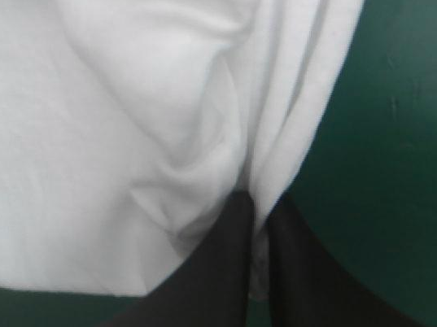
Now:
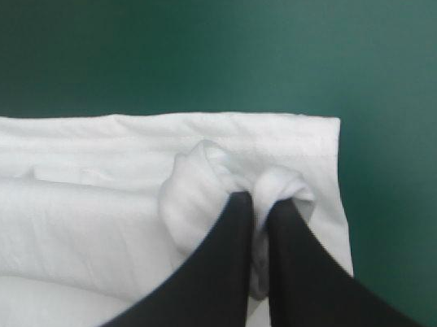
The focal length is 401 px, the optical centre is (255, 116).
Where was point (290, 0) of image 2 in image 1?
out of view
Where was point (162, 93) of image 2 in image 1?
out of view
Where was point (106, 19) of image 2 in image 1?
out of view
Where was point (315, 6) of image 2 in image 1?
out of view
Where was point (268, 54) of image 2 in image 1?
out of view
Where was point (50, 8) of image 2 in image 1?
out of view
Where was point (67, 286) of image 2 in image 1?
out of view
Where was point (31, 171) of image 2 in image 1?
out of view
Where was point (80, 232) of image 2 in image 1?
out of view
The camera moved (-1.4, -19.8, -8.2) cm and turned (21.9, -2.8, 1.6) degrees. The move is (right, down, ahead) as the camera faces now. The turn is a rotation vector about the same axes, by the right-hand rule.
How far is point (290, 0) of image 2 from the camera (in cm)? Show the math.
In image 1: out of view, so can't triangulate
Depth by eye ≈ 19.9 cm
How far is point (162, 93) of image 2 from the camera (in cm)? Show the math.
In image 1: out of view, so can't triangulate
Depth by eye ≈ 20.9 cm
